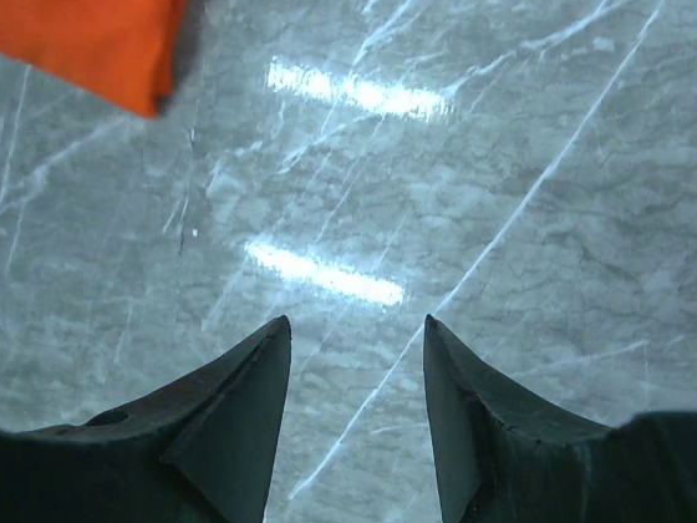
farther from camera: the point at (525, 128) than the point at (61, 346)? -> no
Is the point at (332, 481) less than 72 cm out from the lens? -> yes
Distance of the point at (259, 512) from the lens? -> 11.3 cm
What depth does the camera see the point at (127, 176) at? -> 30.2 cm
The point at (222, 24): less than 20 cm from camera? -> no
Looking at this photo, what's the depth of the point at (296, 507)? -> 30.5 cm
